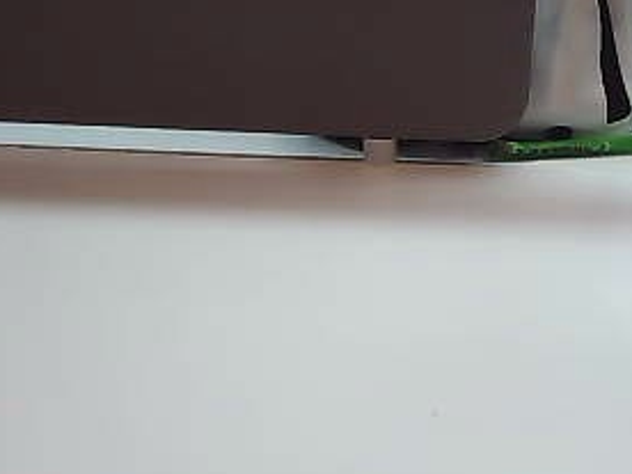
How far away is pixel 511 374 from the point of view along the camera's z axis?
1.545 feet

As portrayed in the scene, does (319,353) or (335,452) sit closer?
(335,452)

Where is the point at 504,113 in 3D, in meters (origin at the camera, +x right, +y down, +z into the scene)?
(0.128, -0.084, 0.699)

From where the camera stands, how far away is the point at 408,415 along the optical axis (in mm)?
444

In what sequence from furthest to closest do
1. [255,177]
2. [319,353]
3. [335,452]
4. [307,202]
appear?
[255,177], [307,202], [319,353], [335,452]

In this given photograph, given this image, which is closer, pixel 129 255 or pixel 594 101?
pixel 129 255

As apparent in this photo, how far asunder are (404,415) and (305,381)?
0.052 meters

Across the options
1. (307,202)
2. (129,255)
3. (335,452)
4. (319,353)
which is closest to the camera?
(335,452)

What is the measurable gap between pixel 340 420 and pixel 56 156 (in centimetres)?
38.9

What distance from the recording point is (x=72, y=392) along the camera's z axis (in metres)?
0.467

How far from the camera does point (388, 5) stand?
2.228 feet

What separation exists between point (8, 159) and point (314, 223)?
0.245 metres

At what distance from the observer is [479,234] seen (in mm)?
617

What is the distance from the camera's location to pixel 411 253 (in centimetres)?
59.4

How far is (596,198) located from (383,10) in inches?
7.33

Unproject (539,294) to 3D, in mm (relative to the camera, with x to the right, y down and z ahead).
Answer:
(118, 30, 543)

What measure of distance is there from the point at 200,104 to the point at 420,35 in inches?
6.32

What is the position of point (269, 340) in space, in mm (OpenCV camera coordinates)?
(-22, 50, 506)

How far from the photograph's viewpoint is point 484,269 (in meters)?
0.573

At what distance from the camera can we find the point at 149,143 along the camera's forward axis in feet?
2.553

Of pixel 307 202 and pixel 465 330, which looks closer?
pixel 465 330

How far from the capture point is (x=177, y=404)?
1.498 ft

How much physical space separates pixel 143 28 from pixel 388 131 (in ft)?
0.585
